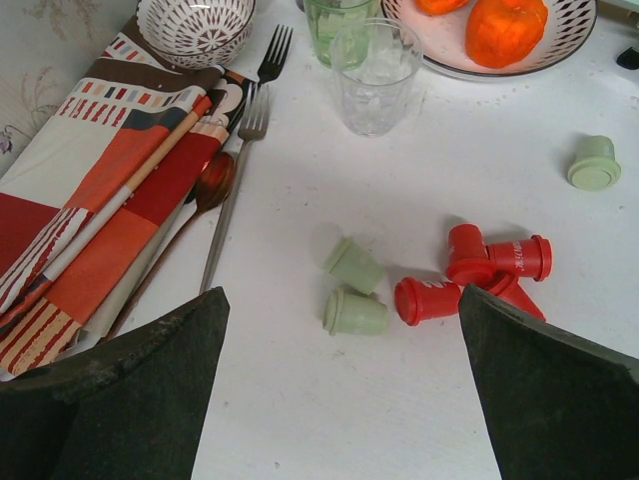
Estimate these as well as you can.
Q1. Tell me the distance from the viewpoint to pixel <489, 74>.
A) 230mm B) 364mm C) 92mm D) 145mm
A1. B

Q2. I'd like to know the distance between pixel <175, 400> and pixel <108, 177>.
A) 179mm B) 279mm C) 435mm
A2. B

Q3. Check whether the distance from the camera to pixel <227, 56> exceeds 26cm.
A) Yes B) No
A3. A

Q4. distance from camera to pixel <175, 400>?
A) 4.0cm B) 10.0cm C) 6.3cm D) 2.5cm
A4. B

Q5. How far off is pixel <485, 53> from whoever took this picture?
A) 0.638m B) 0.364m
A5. B

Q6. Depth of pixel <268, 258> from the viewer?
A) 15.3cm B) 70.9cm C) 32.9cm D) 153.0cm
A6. C

